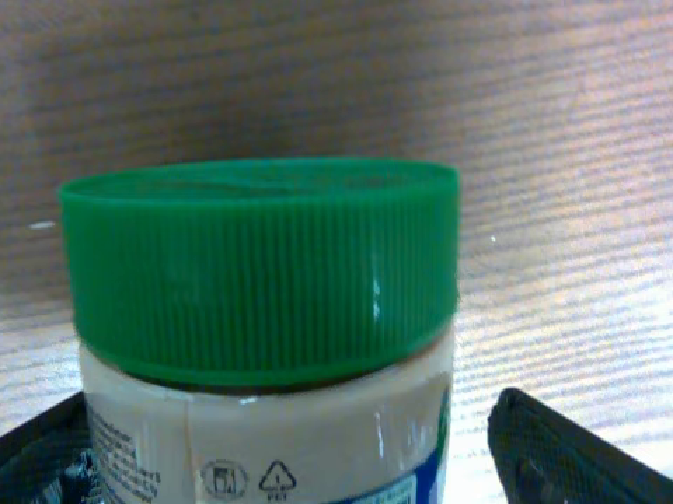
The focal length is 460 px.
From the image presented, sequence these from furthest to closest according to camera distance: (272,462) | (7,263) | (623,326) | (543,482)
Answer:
1. (623,326)
2. (7,263)
3. (543,482)
4. (272,462)

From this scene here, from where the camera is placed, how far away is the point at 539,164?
0.423 ft

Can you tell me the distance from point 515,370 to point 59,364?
5.19 inches

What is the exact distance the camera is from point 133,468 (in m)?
0.063

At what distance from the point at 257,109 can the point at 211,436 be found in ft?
0.251

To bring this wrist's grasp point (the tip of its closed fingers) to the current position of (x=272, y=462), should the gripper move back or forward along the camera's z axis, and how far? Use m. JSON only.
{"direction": "back", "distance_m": 0.035}

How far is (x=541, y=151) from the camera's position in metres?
0.128

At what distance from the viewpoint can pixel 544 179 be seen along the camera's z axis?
0.131 m

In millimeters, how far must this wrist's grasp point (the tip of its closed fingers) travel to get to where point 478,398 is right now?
75

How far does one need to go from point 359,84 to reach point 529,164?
2.06 inches

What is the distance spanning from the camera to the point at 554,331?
0.476 feet

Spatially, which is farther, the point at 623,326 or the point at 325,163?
the point at 623,326

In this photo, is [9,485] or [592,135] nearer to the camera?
[9,485]

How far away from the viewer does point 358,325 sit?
64 mm

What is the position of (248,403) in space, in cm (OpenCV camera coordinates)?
(-1.2, 2.0, 6.0)

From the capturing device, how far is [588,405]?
0.157 metres

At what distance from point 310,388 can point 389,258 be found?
0.070ft

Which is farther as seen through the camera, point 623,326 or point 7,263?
point 623,326

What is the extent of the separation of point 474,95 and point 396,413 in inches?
3.39

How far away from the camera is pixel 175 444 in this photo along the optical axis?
6.0cm

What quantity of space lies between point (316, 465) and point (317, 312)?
21 millimetres

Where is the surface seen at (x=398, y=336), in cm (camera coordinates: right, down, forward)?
(0.9, 1.3, 6.9)

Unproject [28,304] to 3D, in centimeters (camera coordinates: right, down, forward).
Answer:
(-7.7, 1.3, 10.7)

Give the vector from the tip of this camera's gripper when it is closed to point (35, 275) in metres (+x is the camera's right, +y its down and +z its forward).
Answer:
(-0.065, -0.028, 0.011)

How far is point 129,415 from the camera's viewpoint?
62mm

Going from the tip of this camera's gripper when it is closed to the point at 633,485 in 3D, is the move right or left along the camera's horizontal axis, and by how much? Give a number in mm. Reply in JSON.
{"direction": "right", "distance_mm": 48}

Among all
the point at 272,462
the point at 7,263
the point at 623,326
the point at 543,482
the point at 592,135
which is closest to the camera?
the point at 272,462
